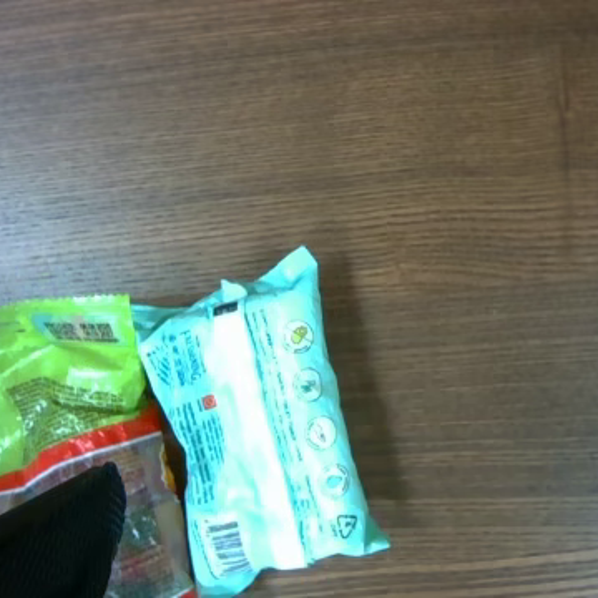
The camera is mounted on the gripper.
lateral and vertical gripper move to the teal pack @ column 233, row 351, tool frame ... Left 6 cm; down 3 cm
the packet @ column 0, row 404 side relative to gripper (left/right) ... Left
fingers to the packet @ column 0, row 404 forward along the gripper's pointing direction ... 11 cm
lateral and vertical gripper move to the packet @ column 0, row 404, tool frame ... Left 16 cm; down 6 cm
